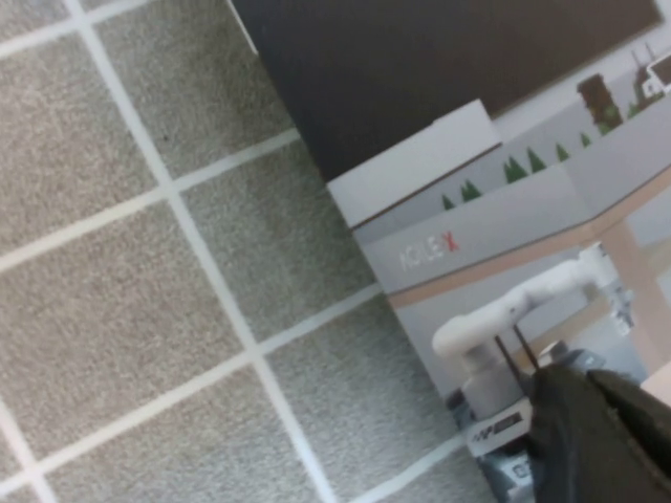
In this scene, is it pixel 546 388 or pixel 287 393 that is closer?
pixel 546 388

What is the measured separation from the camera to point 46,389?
123 mm

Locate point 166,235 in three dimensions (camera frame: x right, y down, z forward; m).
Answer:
(-0.034, -0.005, 0.130)

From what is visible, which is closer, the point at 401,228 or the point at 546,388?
the point at 546,388

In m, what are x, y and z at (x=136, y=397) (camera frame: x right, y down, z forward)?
(-0.039, 0.027, 0.126)

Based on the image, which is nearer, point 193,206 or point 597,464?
point 597,464

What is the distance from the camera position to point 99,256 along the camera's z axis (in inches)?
4.99

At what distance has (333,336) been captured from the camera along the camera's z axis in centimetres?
13.5

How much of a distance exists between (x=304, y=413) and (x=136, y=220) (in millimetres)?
53

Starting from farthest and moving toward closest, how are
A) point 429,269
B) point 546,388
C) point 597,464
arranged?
1. point 429,269
2. point 546,388
3. point 597,464

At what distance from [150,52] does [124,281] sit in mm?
48

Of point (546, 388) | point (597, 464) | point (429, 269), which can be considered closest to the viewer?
point (597, 464)

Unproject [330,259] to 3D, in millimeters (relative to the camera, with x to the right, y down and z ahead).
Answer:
(0, 0, 137)

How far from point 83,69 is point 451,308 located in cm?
8.9

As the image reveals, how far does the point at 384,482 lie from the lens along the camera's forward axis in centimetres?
13.5

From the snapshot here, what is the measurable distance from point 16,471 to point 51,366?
0.02m

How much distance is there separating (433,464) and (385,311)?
35 millimetres

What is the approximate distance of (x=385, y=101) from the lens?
0.13 m

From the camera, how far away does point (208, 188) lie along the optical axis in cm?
13.3

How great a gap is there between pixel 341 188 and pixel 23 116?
6.4 centimetres

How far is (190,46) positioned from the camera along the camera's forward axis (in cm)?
13.5

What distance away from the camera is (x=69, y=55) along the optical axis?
0.13 metres

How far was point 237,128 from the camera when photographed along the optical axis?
135 millimetres
